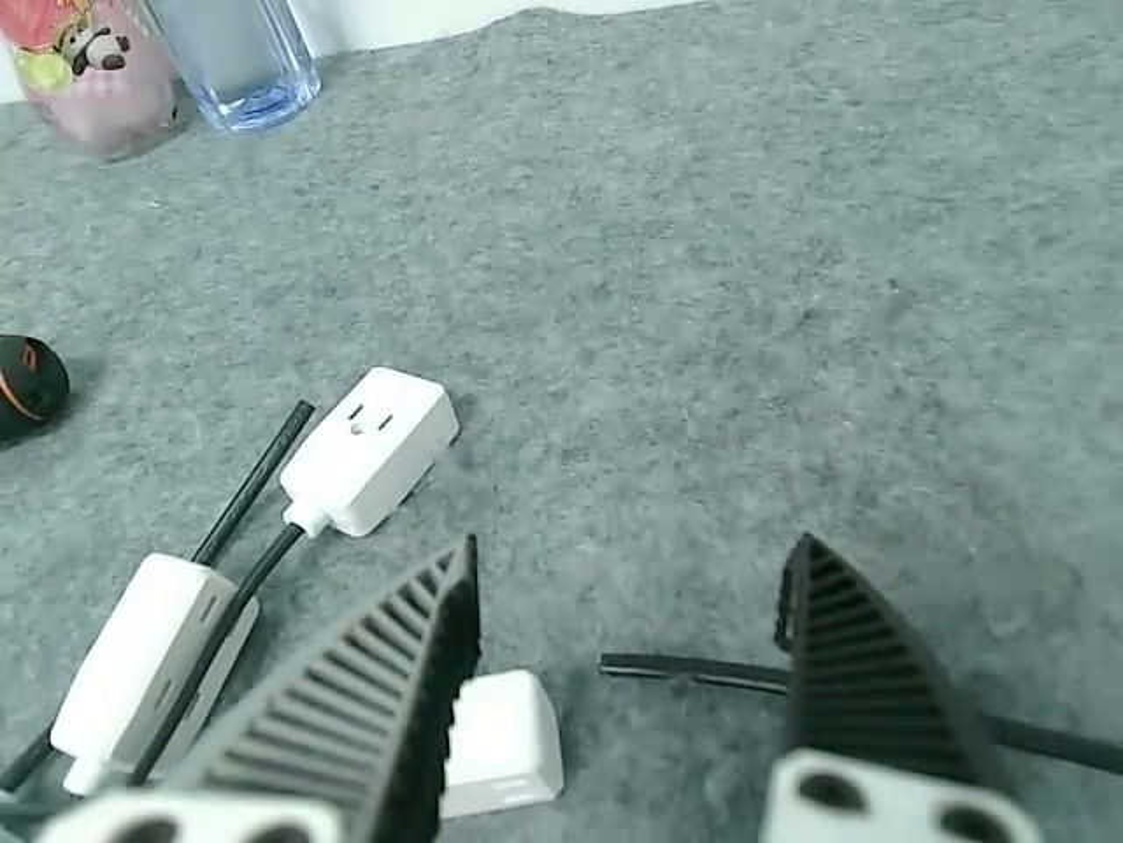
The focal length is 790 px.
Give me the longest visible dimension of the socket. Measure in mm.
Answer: 55 mm
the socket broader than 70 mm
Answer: No
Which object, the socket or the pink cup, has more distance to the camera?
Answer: The pink cup
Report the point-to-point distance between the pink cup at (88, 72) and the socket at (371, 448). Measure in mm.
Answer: 260 mm
